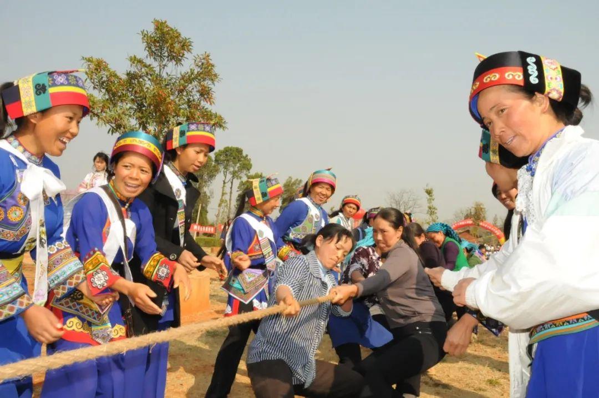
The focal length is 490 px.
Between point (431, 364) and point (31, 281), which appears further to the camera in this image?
point (31, 281)

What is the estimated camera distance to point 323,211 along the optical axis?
732cm

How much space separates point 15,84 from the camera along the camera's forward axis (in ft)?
8.36

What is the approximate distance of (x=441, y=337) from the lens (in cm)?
409

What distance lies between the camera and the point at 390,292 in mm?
4285

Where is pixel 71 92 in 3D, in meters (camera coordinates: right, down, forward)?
(-1.24, -0.58, 2.64)

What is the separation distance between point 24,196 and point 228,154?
1517 inches

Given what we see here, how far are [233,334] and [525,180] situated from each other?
319cm

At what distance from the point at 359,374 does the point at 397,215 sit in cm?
174

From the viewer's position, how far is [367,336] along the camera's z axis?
4414 millimetres

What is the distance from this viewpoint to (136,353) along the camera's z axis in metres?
3.15

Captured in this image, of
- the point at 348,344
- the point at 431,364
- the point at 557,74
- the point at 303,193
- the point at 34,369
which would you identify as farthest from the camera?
the point at 303,193

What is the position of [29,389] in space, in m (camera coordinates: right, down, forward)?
(-1.42, 1.00, 2.55)

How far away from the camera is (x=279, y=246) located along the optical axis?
18.6 ft

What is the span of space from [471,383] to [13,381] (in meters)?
5.04

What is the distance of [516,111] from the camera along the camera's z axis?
205cm

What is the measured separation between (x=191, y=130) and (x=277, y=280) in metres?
1.66

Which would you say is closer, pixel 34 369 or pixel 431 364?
pixel 34 369

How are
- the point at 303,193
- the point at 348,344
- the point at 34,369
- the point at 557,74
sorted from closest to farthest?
the point at 34,369 → the point at 557,74 → the point at 348,344 → the point at 303,193

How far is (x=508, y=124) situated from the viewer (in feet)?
6.77

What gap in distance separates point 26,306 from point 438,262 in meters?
5.28

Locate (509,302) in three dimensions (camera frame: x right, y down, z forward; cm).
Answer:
(72, 36, 167)

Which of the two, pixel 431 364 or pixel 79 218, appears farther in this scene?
pixel 431 364
